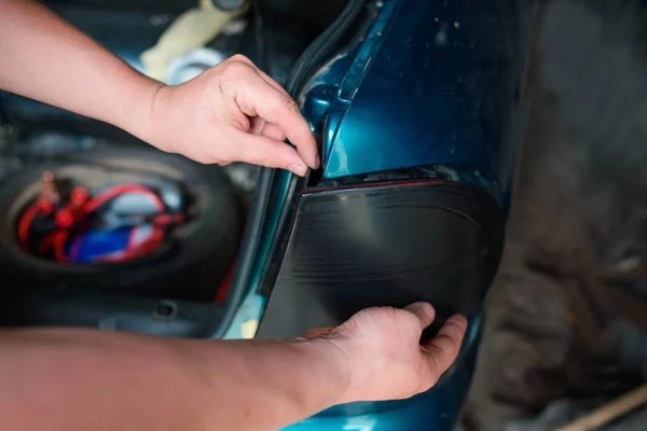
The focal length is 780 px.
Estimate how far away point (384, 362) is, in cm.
65.4
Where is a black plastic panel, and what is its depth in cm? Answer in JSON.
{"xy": [384, 253], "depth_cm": 68.8}
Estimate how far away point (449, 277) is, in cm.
73.1
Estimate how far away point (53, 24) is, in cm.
76.6
